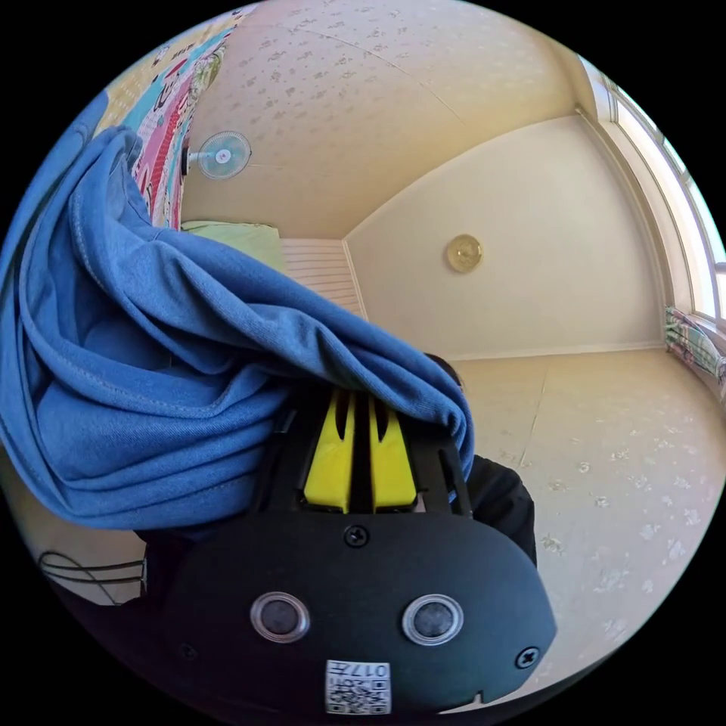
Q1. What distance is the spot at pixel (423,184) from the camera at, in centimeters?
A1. 180 centimetres

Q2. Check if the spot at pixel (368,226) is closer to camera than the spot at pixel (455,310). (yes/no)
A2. no

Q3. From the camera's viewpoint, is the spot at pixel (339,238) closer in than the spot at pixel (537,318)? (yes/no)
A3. no

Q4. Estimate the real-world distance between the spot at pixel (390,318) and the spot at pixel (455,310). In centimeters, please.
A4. 103 centimetres

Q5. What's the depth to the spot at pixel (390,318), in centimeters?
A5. 299 centimetres

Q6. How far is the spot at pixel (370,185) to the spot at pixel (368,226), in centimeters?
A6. 77 centimetres

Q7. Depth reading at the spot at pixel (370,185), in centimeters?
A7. 185 centimetres

